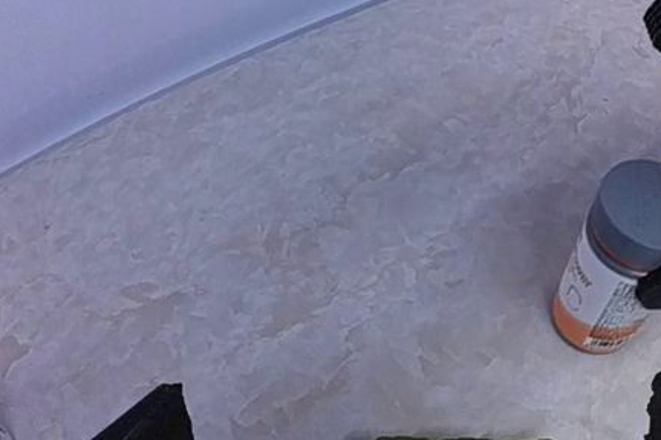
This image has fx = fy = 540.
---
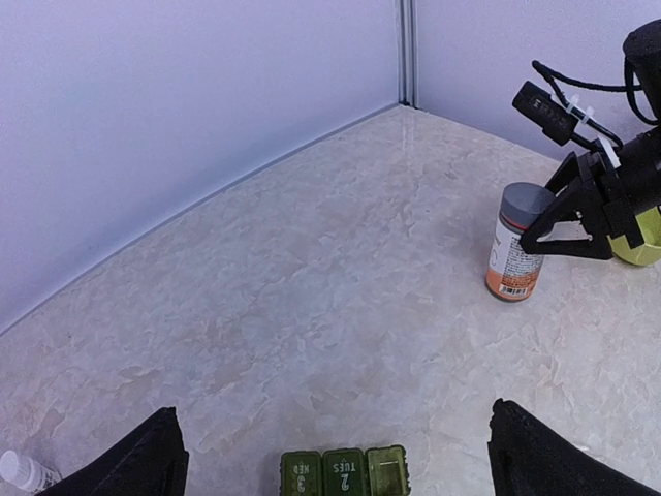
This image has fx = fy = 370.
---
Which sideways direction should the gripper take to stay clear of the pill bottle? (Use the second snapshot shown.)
left
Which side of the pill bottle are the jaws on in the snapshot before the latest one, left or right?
left
